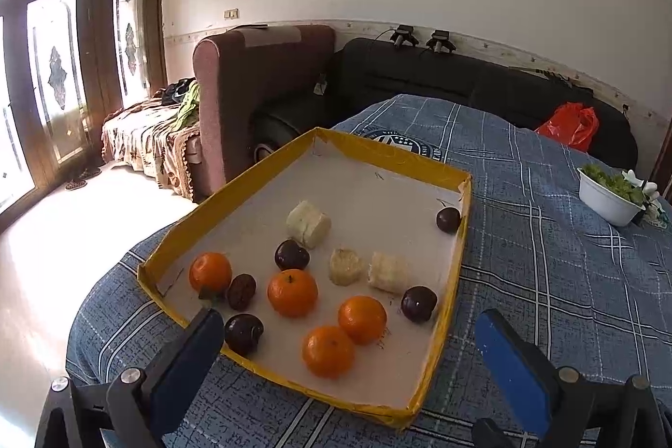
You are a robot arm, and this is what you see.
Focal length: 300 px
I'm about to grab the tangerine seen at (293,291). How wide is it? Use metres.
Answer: Roughly 0.04 m.
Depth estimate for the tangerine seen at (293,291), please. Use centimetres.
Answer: The tangerine seen at (293,291) sits about 21 cm away.
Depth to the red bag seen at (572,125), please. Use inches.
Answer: 35 in, roughly.
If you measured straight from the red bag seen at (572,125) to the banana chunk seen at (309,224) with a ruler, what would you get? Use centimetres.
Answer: That's roughly 119 cm.
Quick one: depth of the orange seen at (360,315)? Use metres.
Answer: Depth: 0.20 m.
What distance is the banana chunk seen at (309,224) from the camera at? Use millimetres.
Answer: I'd say 270 mm.
